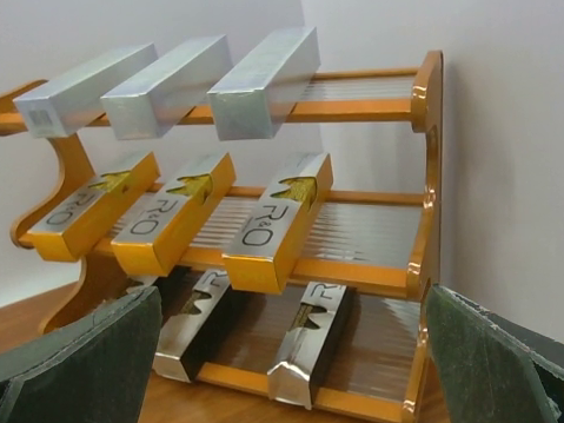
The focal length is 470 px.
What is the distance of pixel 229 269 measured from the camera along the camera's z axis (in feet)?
1.29

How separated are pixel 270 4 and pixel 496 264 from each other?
495mm

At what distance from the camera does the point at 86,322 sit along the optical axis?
11.0 centimetres

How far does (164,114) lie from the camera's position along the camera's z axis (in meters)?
0.38

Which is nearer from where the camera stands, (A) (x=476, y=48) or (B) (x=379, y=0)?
(A) (x=476, y=48)

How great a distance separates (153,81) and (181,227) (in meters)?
0.15

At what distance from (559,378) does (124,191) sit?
547 millimetres

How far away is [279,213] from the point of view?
42.6 centimetres

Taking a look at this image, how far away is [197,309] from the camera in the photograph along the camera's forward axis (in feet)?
1.76

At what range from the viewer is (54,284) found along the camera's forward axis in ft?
2.49

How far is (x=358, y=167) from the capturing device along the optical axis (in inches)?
27.23

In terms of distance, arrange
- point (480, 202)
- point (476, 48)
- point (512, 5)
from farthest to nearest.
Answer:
1. point (480, 202)
2. point (476, 48)
3. point (512, 5)

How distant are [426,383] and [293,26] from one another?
0.54m

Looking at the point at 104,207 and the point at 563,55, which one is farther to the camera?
the point at 104,207

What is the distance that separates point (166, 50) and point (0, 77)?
0.22m

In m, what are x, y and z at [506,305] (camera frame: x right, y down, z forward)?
(0.218, 0.091, 0.436)

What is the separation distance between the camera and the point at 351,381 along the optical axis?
47.2 cm

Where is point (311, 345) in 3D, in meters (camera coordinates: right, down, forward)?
(0.029, 0.134, 0.455)

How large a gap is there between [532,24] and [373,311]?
346mm

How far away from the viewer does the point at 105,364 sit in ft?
0.35

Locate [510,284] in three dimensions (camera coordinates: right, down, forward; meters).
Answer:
(0.214, 0.068, 0.422)

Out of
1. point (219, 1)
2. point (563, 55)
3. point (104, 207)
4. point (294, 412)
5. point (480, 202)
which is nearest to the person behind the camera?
point (563, 55)

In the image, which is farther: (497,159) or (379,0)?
(379,0)
